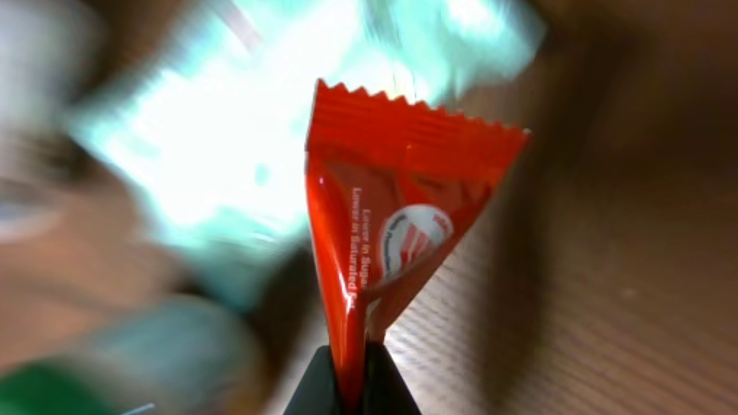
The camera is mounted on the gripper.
[INFO] the spot at (x=19, y=367) vs the spot at (x=98, y=290) closest: the spot at (x=19, y=367)
[INFO] closest between the spot at (x=466, y=141) and the spot at (x=467, y=251): the spot at (x=466, y=141)
[INFO] lens-to-spot at (x=647, y=340) distance: 14 centimetres
[INFO] the spot at (x=590, y=155) depth value: 14 centimetres
[INFO] the spot at (x=19, y=367) ↔ the spot at (x=467, y=251) distance: 14 centimetres
[INFO] distance from camera to the spot at (x=645, y=328): 14 centimetres
